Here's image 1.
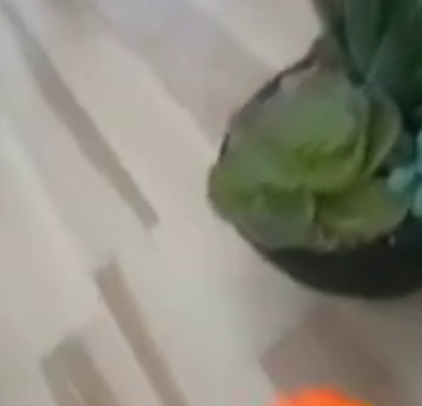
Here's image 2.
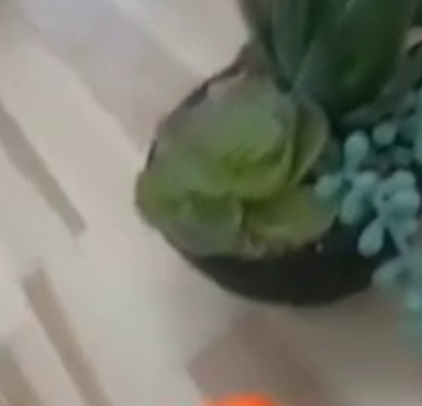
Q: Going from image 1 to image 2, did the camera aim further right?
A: yes
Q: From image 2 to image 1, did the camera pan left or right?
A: left
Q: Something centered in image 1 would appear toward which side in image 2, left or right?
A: left
